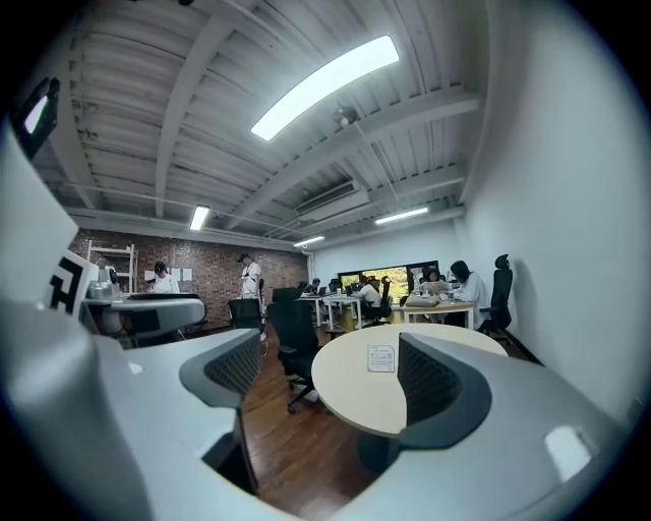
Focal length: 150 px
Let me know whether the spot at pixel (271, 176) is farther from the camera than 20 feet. no
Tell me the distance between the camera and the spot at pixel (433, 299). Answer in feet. ~4.9 feet
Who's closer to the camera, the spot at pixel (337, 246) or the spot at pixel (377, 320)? the spot at pixel (377, 320)
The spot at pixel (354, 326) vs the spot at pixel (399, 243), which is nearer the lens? the spot at pixel (354, 326)
